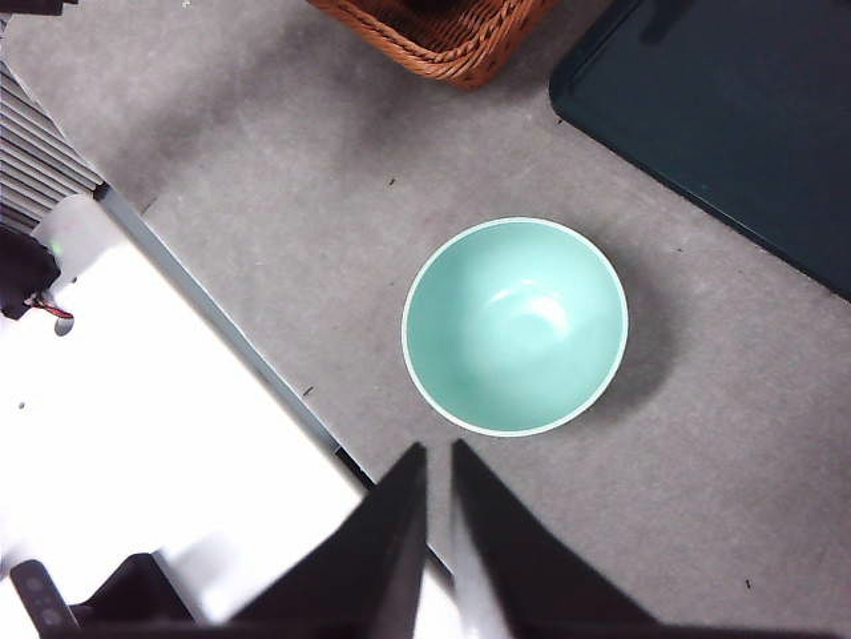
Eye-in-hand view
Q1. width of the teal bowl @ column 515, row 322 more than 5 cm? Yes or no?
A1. yes

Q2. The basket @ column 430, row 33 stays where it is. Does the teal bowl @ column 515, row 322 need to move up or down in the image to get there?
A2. up

